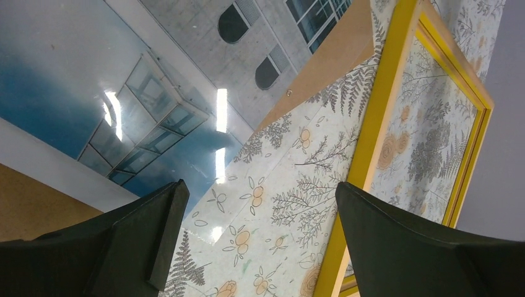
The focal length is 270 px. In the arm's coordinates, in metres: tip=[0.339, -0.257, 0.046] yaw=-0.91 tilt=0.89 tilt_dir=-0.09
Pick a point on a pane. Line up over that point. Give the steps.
Pane: pixel (91, 159)
Spot straight below the gripper: (227, 169)
Error right in the picture: about -0.074 m
Error up in the picture: about 0.022 m
Picture right, in the arm's axes = (cos(yaw), sin(yaw)) = (cos(-0.91), sin(-0.91)) = (0.614, -0.790)
Picture up, in the arm's axes = (-sin(yaw), cos(yaw)) = (0.790, 0.614)
Move = error right * picture right + error up * picture up = -0.074 * (0.614, -0.790) + 0.022 * (0.790, 0.614) = (-0.028, 0.072) m
Goal = tip + move = (0.339, -0.257) + (-0.028, 0.072) = (0.311, -0.185) m
Length of the move = sqrt((-0.028)^2 + 0.072^2) = 0.077 m
Lined up before the move (within 0.02 m)? 0.077 >= 0.02, so no
